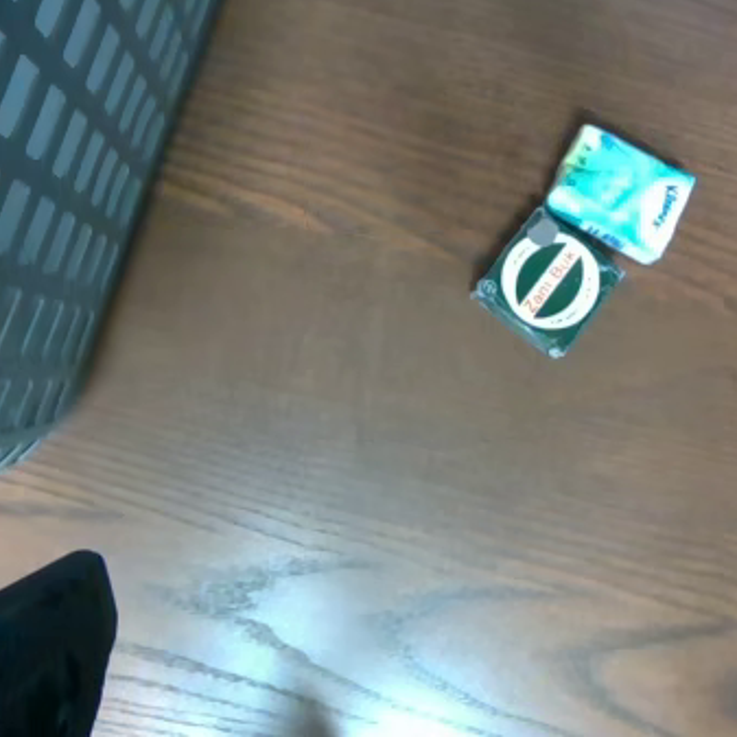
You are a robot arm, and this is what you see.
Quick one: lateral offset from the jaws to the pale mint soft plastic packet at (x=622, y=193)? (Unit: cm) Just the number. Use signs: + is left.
-9.8

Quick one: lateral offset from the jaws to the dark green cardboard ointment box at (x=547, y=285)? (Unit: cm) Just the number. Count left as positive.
-5.5

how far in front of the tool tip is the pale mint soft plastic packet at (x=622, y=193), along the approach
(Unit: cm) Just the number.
32.7

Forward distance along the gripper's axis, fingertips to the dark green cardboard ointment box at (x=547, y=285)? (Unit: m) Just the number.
0.304

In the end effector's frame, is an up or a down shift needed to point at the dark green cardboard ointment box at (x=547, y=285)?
down

